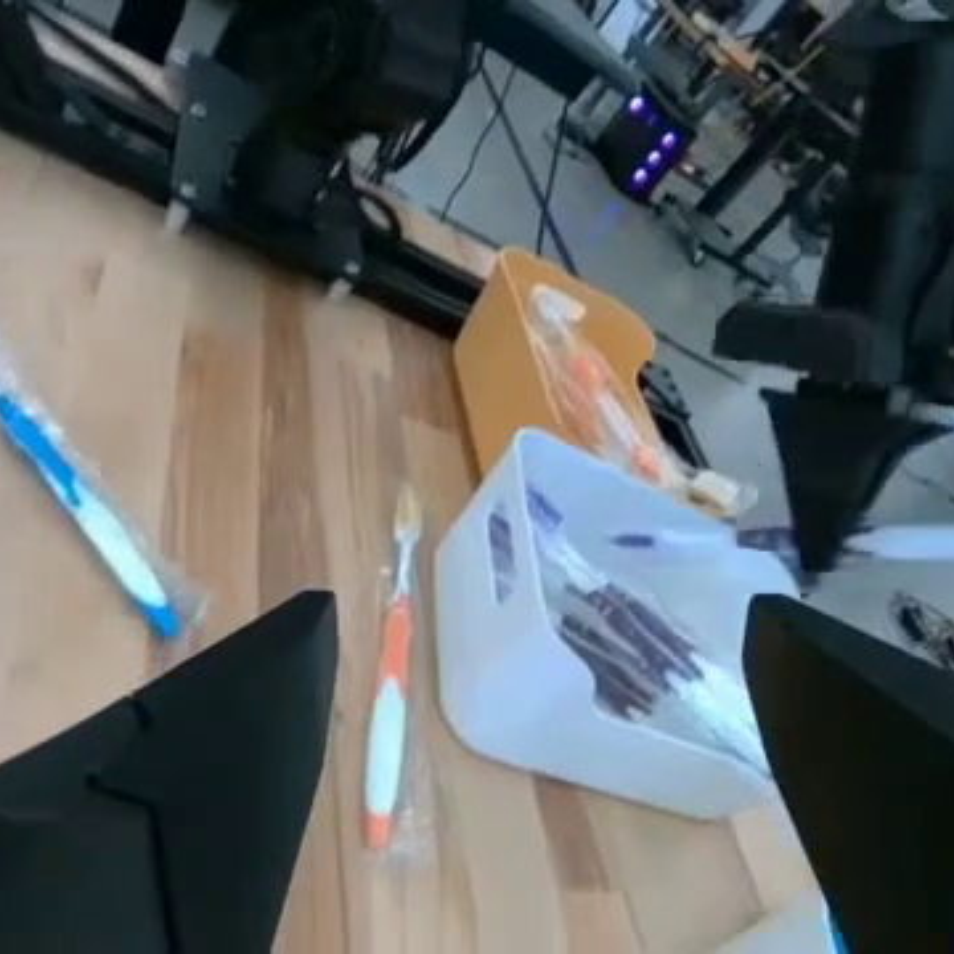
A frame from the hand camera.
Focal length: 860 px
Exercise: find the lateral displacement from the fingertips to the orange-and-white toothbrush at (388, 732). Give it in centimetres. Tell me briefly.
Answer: 4.0 cm to the left.
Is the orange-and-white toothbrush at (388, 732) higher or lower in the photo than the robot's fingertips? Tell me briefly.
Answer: The orange-and-white toothbrush at (388, 732) is lower in the photo.
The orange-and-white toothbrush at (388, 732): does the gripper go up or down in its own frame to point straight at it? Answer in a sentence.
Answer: It's down in the gripper's frame.
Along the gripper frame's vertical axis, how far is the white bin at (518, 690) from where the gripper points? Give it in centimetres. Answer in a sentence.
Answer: You need 14.3 cm down.
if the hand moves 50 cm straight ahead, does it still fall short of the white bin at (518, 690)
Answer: No
